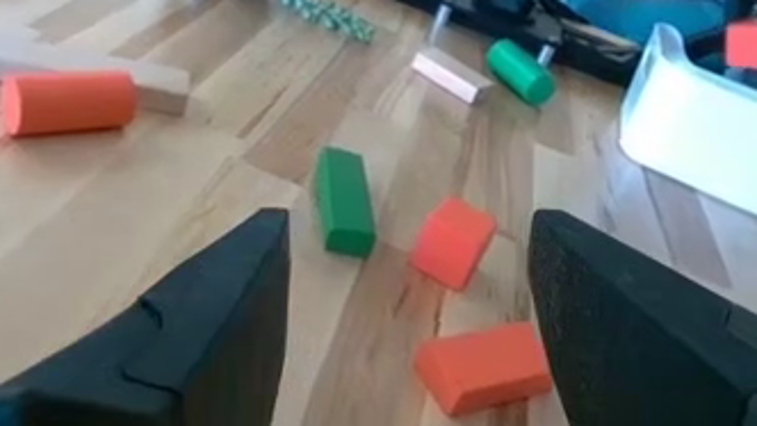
Measured along the approach axis, the fingertips are short of the red block at pixel x=459, y=226 by 231 millimeters.
The approach-axis offset between the TCP and the green cube at pixel x=343, y=192 is 258 millimeters.
The side-to-side move that centers the gripper on the red block at pixel x=459, y=226 is 41 millimeters to the right.
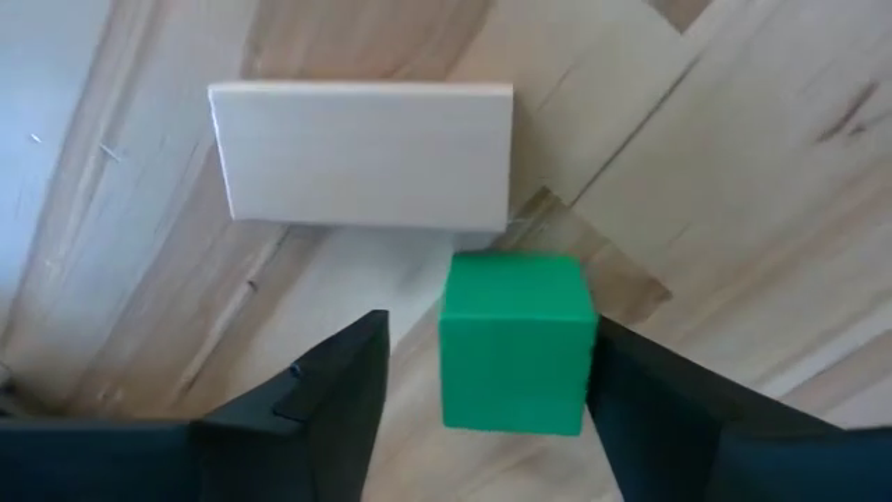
The side-to-side move that centers the gripper on the green cube is 3 millimeters to the right.
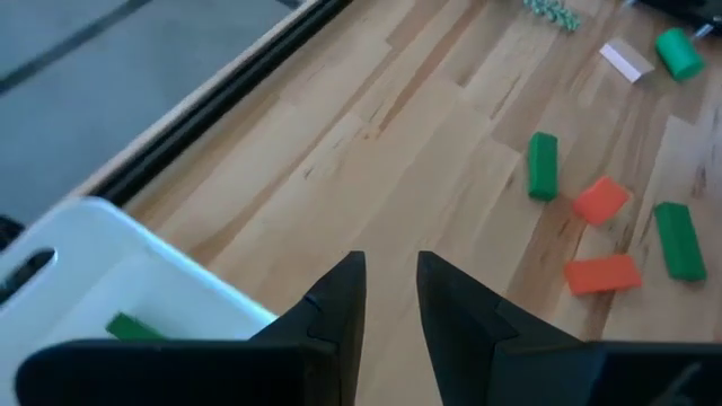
The side-to-side move that centers the gripper on the green bar block at pixel x=543, y=144 is 180 millimeters to the right.
